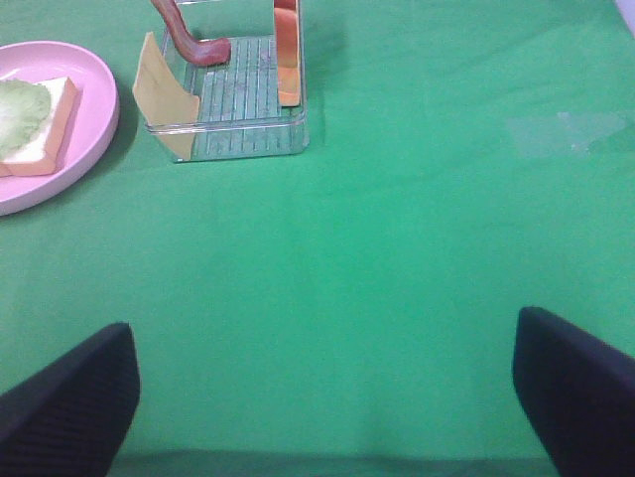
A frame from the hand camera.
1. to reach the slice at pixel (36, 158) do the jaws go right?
no
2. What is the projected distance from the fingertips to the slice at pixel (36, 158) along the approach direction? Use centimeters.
31.4 cm
